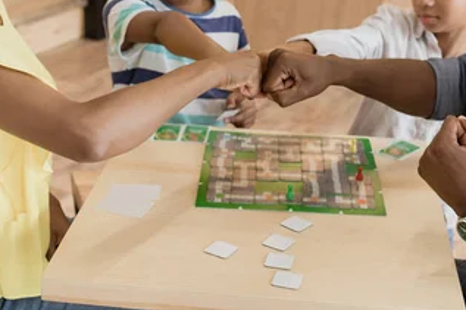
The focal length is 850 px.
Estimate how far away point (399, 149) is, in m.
1.690
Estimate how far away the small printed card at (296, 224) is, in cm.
139.2
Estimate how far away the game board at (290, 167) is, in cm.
156.7
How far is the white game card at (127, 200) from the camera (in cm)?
146.7
